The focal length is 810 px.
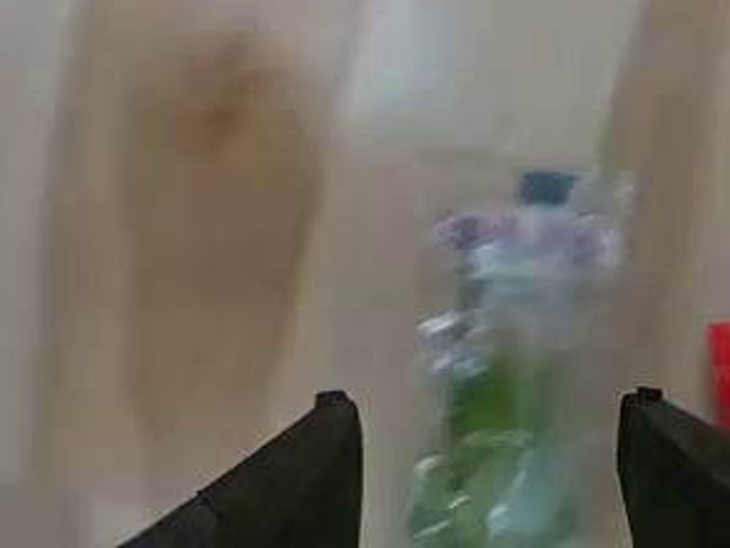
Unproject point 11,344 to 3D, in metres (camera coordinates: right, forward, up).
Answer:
(-0.056, 0.131, -0.011)

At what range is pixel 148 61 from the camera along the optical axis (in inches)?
4.98

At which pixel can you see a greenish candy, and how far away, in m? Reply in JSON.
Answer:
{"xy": [494, 442], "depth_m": 0.147}

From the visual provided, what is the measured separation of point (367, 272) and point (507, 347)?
0.03 meters

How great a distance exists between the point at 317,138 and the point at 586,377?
0.216 feet

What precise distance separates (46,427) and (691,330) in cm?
11.6

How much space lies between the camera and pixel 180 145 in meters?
0.13

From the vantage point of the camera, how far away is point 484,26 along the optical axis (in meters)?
0.13

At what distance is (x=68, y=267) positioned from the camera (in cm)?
13.0

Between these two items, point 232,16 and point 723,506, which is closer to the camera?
point 723,506

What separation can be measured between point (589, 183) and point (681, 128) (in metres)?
0.02

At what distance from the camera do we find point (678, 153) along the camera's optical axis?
14.4 cm

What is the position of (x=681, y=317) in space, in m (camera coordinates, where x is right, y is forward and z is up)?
(0.060, 0.149, -0.008)

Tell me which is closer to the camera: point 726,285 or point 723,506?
point 723,506

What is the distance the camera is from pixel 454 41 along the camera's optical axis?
0.438 feet

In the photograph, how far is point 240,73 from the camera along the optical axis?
12.9 centimetres

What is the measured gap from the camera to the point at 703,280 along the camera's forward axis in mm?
149
